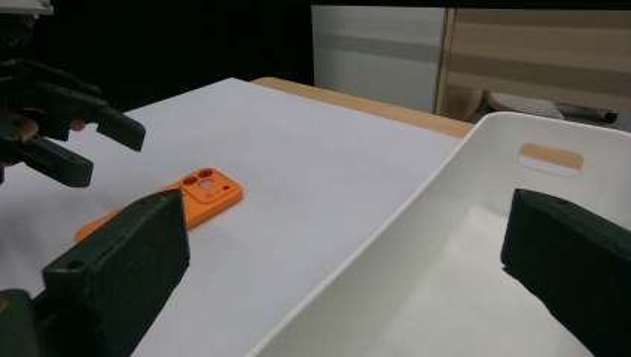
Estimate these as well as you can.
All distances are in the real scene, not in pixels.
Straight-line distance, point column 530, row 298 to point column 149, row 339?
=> Around 26.0 centimetres.
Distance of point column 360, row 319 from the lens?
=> 17.0 centimetres or so.
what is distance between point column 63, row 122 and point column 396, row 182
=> Around 31.5 centimetres.
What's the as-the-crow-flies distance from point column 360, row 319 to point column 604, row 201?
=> Around 20.2 centimetres, point to point.
